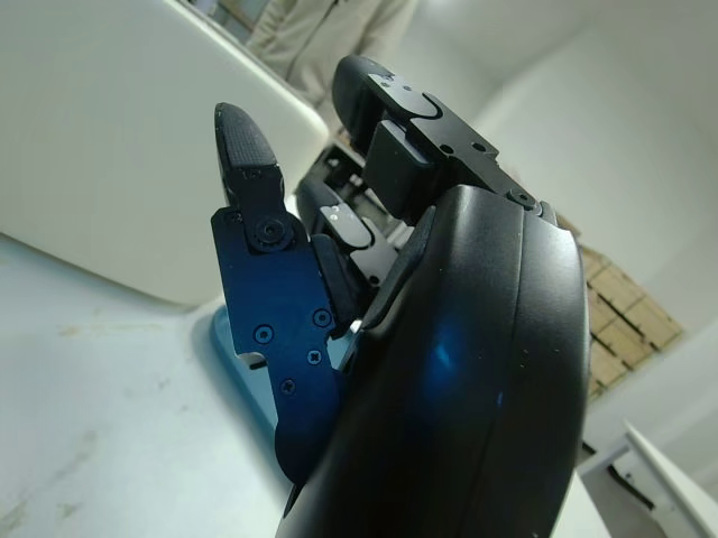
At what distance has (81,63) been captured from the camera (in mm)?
171

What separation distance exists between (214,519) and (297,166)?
0.211 m

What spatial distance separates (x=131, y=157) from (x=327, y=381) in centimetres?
20.0

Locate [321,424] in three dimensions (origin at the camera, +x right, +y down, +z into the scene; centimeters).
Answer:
(-0.5, 3.4, 7.0)

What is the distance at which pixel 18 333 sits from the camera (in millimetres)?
177

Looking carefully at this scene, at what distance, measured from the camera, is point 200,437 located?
0.198m

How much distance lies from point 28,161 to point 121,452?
169 mm

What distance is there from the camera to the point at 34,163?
0.622 ft

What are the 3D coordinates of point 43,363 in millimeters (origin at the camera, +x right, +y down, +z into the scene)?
(-160, 53, 174)

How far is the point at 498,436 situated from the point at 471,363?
0.036 ft

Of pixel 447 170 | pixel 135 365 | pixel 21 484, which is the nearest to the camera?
pixel 447 170

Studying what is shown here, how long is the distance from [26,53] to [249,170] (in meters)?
0.177

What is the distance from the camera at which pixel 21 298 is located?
192 mm

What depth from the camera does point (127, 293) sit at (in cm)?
24.1

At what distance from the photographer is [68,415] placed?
0.165 meters

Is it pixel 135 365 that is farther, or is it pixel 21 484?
pixel 135 365

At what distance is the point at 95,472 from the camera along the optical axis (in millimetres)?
155

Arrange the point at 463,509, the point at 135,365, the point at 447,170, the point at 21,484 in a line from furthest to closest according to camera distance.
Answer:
the point at 135,365
the point at 21,484
the point at 447,170
the point at 463,509

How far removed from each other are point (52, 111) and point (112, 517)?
20.6 centimetres

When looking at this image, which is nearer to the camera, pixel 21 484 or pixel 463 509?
pixel 463 509

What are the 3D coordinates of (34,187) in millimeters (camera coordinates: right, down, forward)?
(-185, -45, 196)

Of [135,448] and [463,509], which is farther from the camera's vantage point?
[135,448]

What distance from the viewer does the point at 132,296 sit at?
24.2 centimetres
